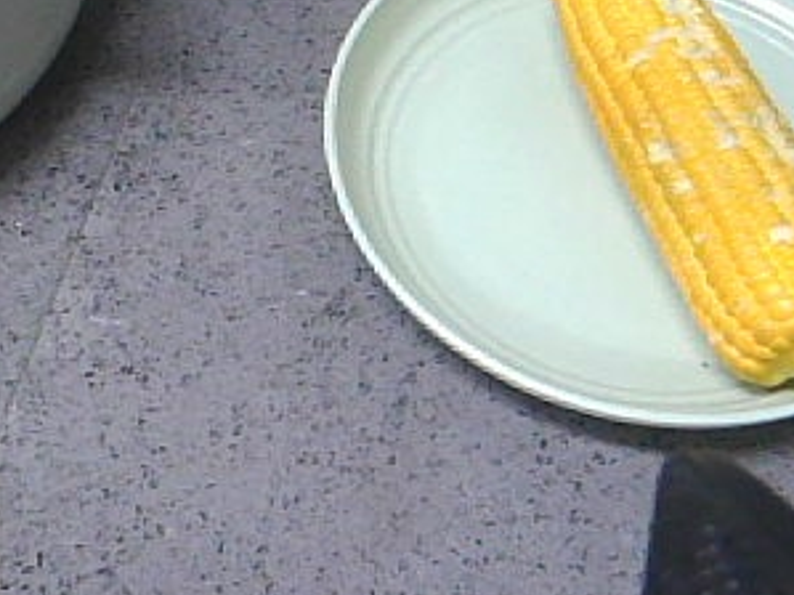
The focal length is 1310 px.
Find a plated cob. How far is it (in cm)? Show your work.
Position in the image: (710, 142)
Edge pixels: (620, 176), (767, 91)
Span in pixels = sqrt((767 - 620)**2 + (176 - 91)**2) = 170 px
Physical span ~ 4.7 cm
Depth = focal length * physical span / span in pixels = 1310 * 4.7 / 170 = 36.2 cm
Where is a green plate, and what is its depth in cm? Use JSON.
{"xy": [452, 189], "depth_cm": 40.7}
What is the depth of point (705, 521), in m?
0.104
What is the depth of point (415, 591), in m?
0.344
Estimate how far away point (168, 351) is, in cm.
38.4
